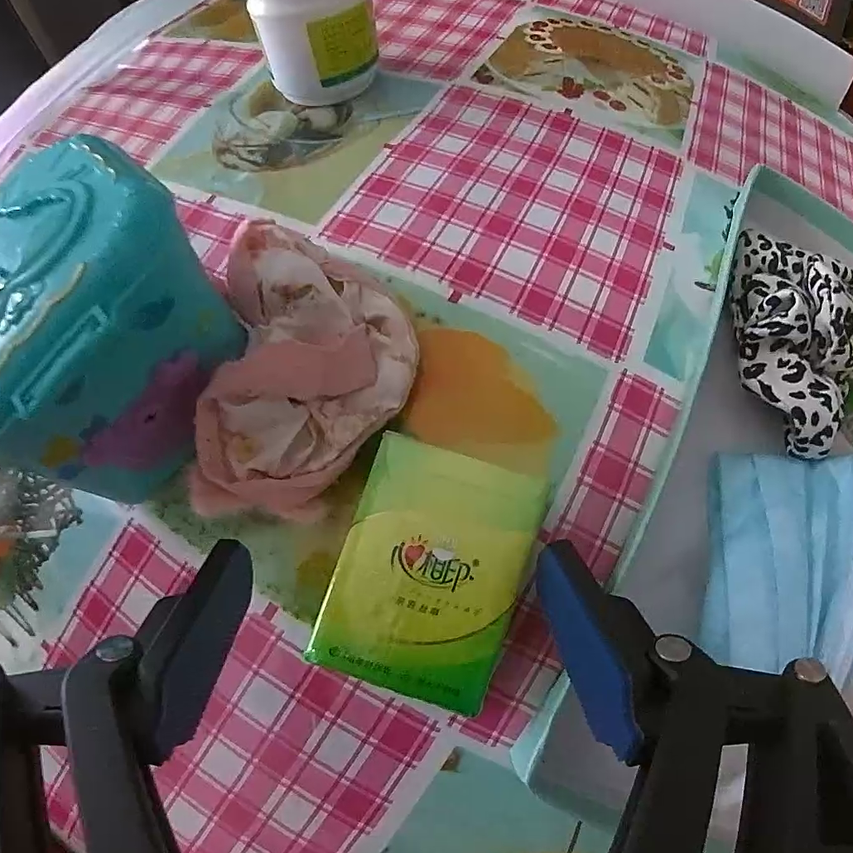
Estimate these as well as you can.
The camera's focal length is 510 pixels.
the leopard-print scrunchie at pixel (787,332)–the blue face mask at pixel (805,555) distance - 6.2 cm
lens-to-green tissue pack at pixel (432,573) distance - 11.3 cm
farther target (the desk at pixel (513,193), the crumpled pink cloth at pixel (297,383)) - the desk
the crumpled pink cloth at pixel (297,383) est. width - 5.1 cm
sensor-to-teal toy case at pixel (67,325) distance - 8.3 cm
